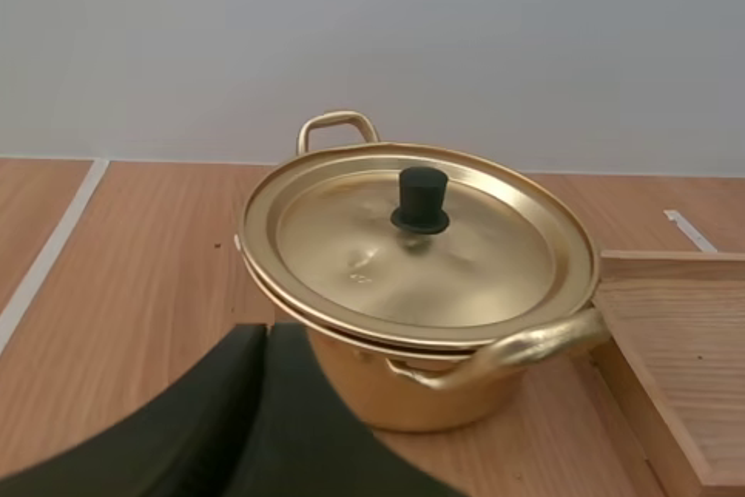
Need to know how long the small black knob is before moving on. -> 0.032 meters
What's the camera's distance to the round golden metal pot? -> 0.245 meters
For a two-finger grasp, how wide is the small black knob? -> 0.020 meters
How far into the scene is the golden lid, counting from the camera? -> 0.273 meters
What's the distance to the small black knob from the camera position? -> 0.273 meters
